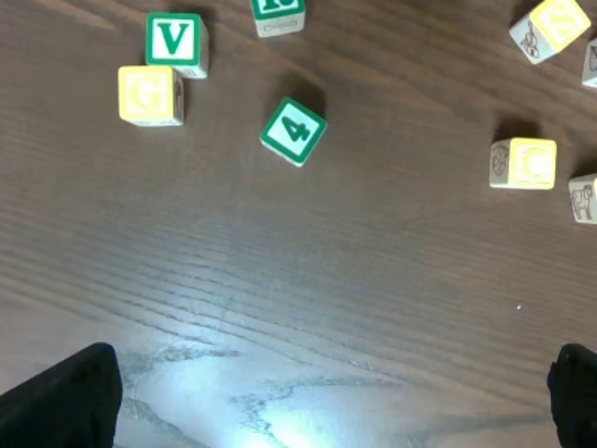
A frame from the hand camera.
**Question:** Does the green-lettered block at column 293, row 132 appear on the left or right relative to the tool tip?
**Answer:** Left!

**Question:** Tell me the distance between the camera and the green-lettered block at column 293, row 132. In cm, please.
**Answer:** That's 28.2 cm.

